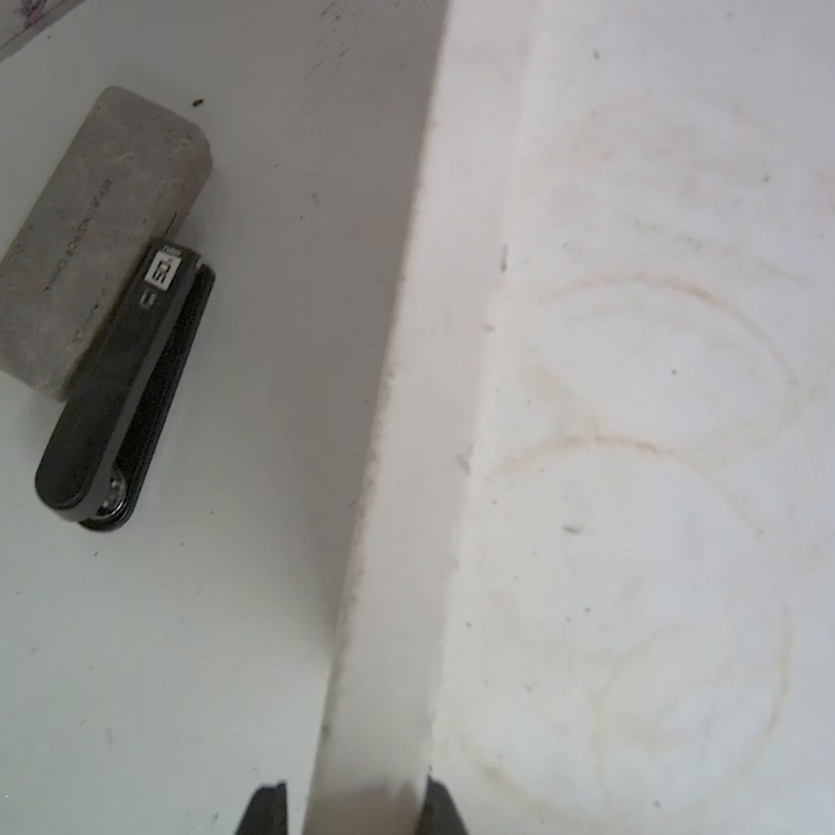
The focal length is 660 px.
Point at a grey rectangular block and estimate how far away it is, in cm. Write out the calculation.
Location: (125, 184)
Edges: (11, 374), (168, 110)
Apparent size = sqrt((168 - 11)^2 + (374 - 110)^2) = 307 px
Actual size: about 16.0 cm
Depth = focal length * actual size / apparent size = 660 * 16.0 / 307 = 34.4 cm
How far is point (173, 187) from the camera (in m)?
0.36
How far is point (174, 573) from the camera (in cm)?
36.3
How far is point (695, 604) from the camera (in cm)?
12.1
